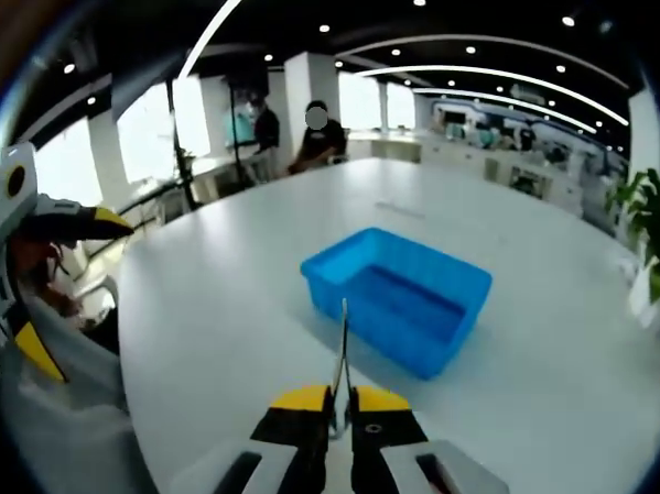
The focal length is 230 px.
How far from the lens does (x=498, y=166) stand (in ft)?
7.55

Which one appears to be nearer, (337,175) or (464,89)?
(337,175)

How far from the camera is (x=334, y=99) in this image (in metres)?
3.24

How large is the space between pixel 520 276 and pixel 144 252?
30.25 inches

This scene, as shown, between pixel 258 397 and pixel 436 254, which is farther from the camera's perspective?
pixel 436 254

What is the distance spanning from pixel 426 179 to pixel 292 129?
134.06 inches

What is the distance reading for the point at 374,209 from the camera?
49.7 centimetres

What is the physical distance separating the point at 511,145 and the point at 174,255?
17.917 ft

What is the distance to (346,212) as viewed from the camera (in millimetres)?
489

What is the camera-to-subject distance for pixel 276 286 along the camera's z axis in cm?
29.3

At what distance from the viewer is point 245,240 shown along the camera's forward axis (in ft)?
1.37

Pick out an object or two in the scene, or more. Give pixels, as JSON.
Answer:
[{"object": "metal tweezers", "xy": [344, 341]}]

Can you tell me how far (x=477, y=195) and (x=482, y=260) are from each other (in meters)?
0.40

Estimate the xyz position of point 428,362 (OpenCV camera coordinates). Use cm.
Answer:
(7.5, 8.8, 15.0)

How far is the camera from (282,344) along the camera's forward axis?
0.21m

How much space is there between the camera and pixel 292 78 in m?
2.97

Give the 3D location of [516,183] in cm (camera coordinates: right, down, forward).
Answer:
(331.7, -125.6, 306.9)

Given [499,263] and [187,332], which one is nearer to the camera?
[187,332]
